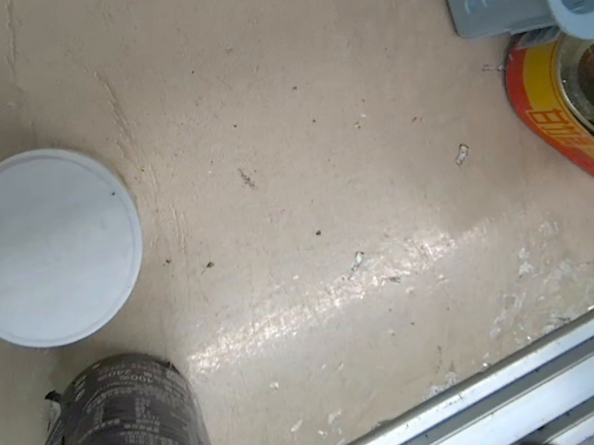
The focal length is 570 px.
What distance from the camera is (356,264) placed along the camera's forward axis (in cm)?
30.6

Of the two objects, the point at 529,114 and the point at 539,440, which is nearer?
the point at 529,114

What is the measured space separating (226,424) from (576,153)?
0.229 m

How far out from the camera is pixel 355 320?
1.015ft

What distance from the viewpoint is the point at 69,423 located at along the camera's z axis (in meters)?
0.228

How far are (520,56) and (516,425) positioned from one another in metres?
0.190

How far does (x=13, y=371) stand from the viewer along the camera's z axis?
0.871ft

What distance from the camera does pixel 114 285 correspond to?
0.662 ft

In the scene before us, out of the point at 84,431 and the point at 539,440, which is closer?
the point at 84,431

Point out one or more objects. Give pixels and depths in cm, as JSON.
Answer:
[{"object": "slim white-lidded can", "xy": [47, 259], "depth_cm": 19.4}]

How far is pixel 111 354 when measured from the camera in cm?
27.7

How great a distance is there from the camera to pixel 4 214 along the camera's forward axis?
189 millimetres

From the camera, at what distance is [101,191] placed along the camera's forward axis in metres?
0.197

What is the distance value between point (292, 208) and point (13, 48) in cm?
15.3

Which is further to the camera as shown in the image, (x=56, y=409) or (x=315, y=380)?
(x=315, y=380)

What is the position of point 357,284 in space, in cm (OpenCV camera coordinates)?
(3.0, 2.8, 30.8)

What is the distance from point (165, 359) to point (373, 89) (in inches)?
6.55

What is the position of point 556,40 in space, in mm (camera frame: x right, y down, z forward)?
(126, -84, 281)
